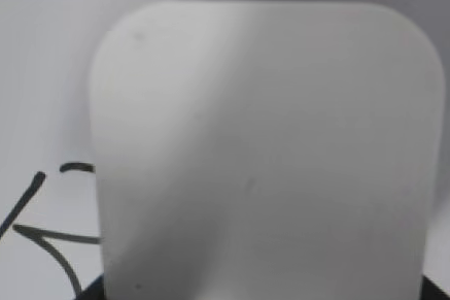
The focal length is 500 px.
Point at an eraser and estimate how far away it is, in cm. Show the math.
Pixel: (266, 224)
Endpoints: (100, 230), (426, 230)
Size in pixels = 426 - 100 = 326 px
Real size: about 6.3 cm
Depth = focal length * real size / size in pixels = 500 * 6.3 / 326 = 9.7 cm
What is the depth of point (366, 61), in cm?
9.0
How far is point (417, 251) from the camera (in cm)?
9.8
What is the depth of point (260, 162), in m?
0.095
